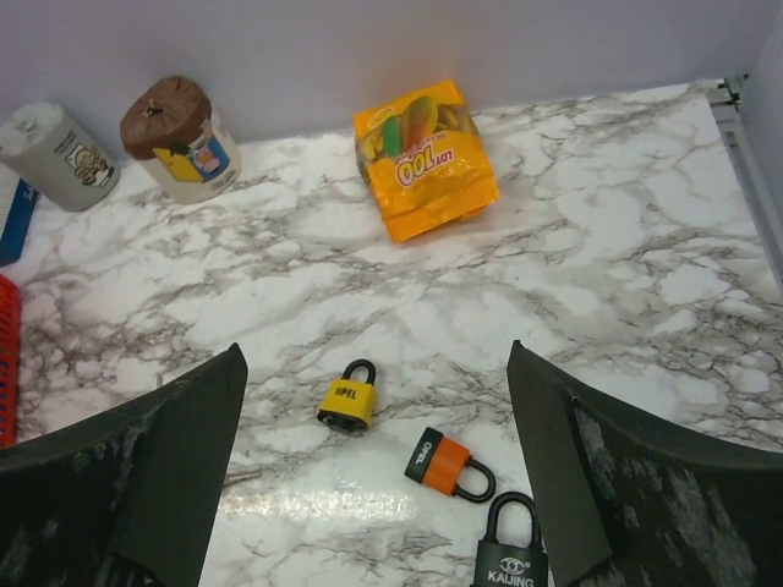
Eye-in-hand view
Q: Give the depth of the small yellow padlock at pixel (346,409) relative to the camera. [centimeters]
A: Roughly 43.1 centimeters.
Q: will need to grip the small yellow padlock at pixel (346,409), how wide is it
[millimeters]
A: Roughly 44 millimeters.
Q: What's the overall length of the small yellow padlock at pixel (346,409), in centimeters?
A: Roughly 7.0 centimeters.
